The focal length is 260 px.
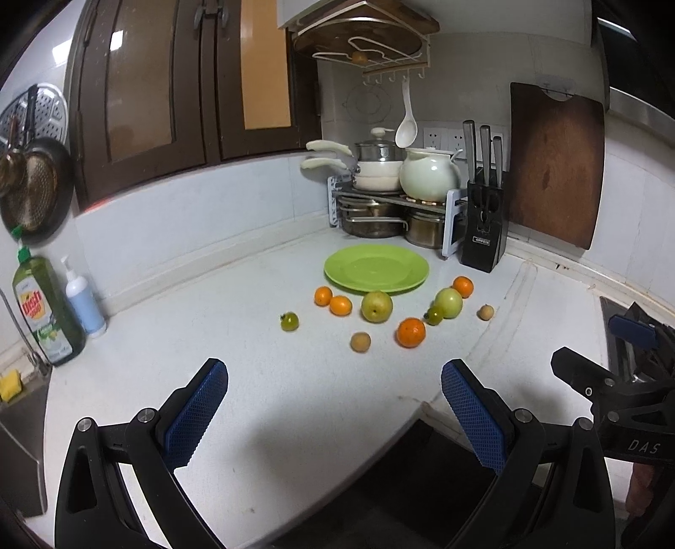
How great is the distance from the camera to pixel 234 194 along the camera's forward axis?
0.595 m

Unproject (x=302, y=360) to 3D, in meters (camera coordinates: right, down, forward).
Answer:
(-0.044, 0.100, 0.341)

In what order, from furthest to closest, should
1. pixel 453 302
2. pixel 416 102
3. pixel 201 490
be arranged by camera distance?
pixel 416 102
pixel 453 302
pixel 201 490

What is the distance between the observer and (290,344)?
36.9 cm

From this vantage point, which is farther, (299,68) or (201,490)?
(299,68)

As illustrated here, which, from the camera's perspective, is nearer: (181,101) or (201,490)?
(201,490)

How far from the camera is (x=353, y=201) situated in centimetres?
68.7

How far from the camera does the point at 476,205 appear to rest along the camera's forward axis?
0.482 metres

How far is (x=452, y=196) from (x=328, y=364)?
42.8 centimetres

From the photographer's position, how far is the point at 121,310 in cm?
45.8

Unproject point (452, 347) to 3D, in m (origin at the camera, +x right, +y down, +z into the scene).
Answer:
(0.169, 0.087, 0.339)

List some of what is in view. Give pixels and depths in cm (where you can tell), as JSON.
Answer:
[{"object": "green apple", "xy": [449, 302], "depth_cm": 38.1}, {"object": "yellow-green pear", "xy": [377, 307], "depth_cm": 38.0}, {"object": "black knife block", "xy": [484, 236], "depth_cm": 50.3}, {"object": "green plate", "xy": [376, 267], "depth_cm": 56.1}, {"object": "pot rack", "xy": [453, 224]}]

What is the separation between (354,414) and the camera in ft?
0.860

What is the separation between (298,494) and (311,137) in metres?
0.885

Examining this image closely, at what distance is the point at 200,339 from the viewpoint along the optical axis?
38.1 cm

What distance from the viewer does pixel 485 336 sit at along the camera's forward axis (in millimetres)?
348

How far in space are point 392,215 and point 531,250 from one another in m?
0.414

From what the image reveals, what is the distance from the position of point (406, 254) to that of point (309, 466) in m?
0.491
